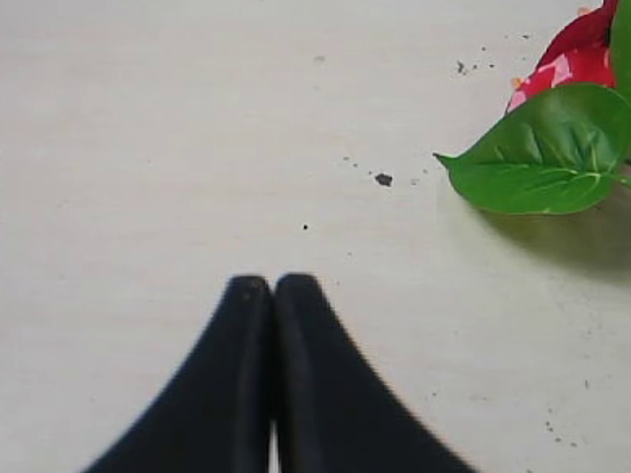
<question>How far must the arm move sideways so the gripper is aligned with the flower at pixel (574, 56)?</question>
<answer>right by 0.147 metres</answer>
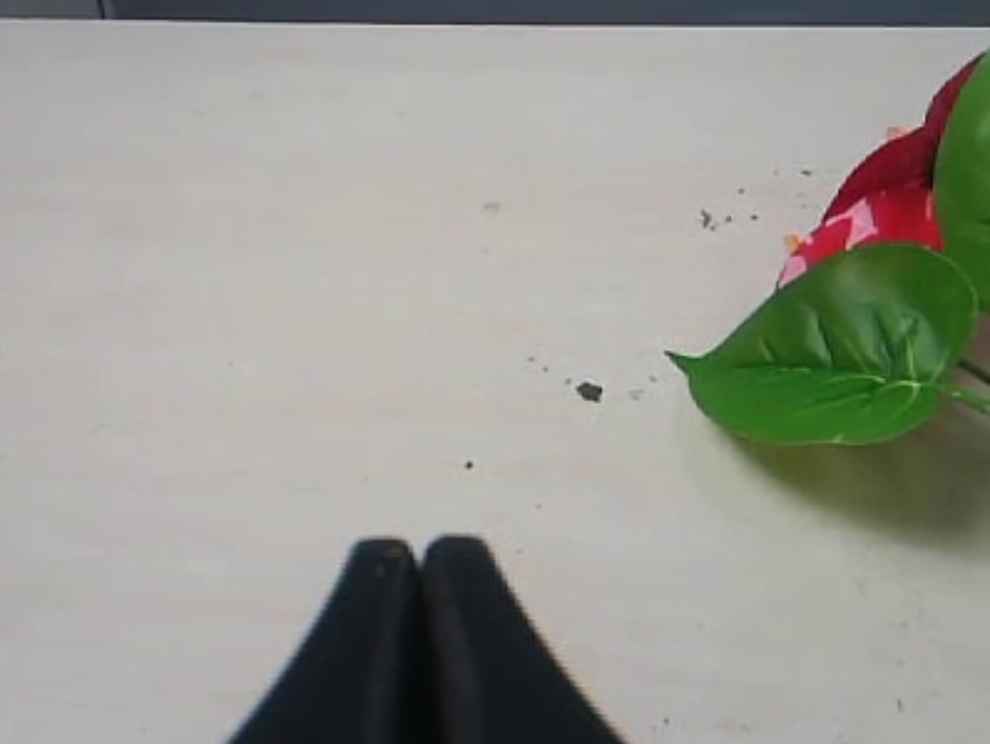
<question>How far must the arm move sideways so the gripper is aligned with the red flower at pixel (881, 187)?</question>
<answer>right by 0.149 metres</answer>
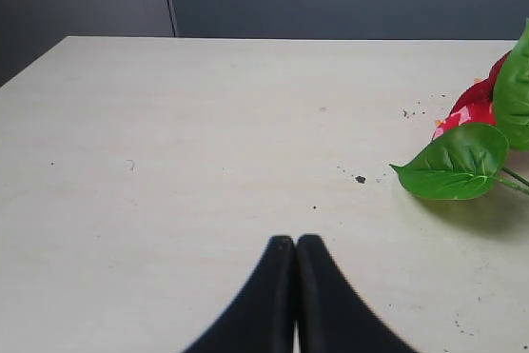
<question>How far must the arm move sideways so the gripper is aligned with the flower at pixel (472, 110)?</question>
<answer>right by 0.146 metres</answer>
